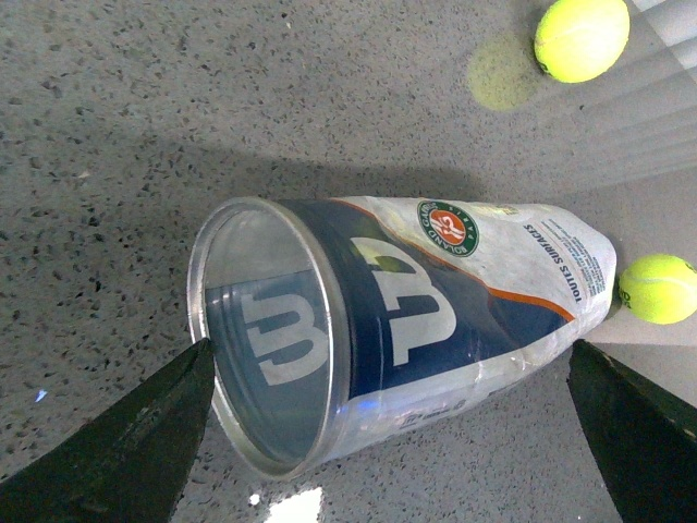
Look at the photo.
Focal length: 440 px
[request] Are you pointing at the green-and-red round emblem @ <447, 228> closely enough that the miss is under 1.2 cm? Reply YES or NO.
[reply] NO
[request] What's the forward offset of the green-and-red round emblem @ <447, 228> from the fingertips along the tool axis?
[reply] about 7.9 cm
